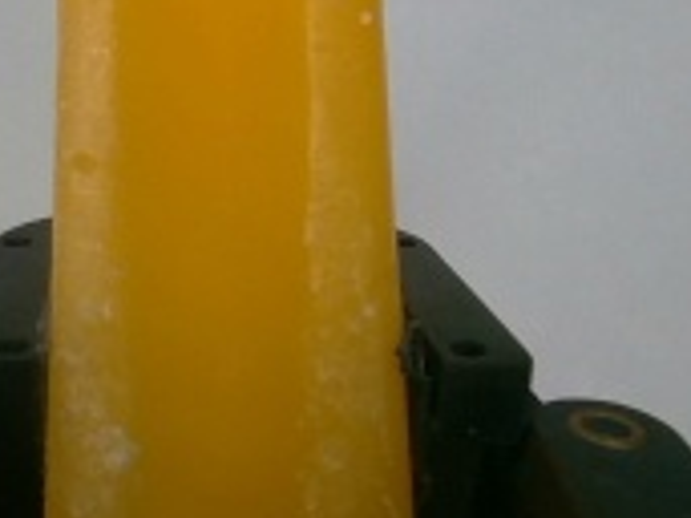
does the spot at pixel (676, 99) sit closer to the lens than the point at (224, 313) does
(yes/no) No.
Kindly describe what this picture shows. The picture shows a close view of a tall, translucent yellow-orange piece with whitish scuffs, standing in front of black mechanical parts against a plain grey background.
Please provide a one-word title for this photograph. Gripper
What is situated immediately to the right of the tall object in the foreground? A black mechanical part
